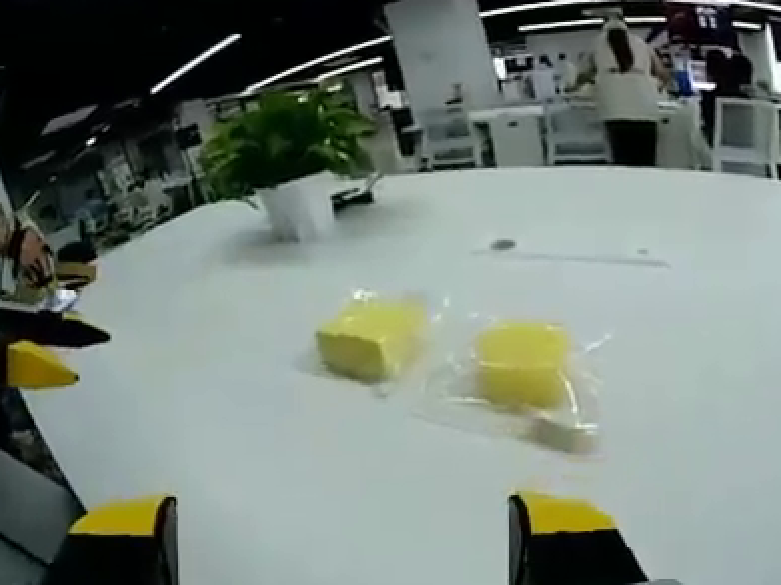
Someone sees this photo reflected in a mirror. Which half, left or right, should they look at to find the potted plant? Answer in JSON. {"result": "right"}
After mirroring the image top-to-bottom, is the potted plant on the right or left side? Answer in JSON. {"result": "left"}
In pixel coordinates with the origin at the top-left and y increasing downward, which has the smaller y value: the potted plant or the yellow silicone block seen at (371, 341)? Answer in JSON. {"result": "the potted plant"}
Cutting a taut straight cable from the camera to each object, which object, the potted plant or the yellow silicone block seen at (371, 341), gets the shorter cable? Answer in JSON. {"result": "the yellow silicone block"}
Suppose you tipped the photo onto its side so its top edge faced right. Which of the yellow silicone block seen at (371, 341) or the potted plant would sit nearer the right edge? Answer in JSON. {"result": "the potted plant"}
